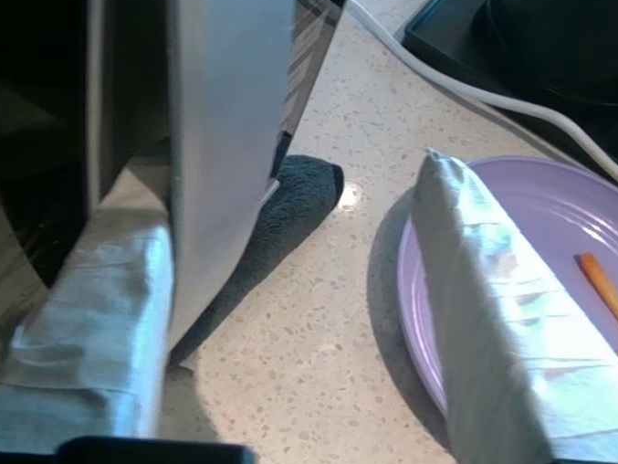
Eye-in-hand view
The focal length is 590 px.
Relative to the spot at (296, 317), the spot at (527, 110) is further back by 0.088 metres.
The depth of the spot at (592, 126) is 0.419 metres.
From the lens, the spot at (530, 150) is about 0.422 metres away.
